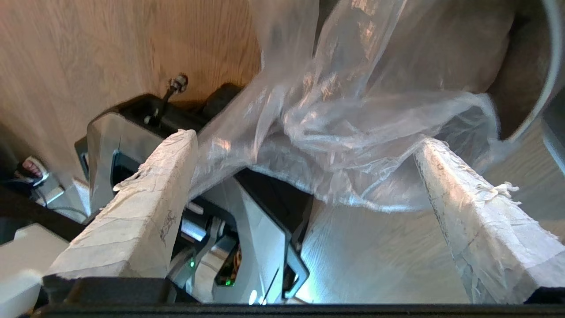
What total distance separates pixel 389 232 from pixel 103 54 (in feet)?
2.89

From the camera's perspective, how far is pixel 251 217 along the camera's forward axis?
0.47m

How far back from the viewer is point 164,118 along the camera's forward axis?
0.46 meters

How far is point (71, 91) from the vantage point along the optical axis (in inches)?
34.80

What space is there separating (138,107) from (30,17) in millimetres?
621

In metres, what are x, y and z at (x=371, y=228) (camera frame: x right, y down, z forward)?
(0.228, 0.178, 0.742)

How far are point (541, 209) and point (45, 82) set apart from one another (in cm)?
135.7

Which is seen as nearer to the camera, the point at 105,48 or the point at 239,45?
the point at 239,45

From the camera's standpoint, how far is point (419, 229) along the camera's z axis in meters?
0.68

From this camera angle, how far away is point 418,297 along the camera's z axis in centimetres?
81.2

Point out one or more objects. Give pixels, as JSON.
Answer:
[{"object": "bag", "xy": [353, 115]}]

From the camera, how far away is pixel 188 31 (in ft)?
1.97

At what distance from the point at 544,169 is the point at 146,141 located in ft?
2.18

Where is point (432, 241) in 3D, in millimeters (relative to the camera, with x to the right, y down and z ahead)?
(357, 197, 680)

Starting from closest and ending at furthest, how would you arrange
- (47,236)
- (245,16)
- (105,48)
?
(47,236) → (245,16) → (105,48)

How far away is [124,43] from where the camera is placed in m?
0.69

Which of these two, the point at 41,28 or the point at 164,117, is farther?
the point at 41,28

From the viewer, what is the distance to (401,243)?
2.377ft
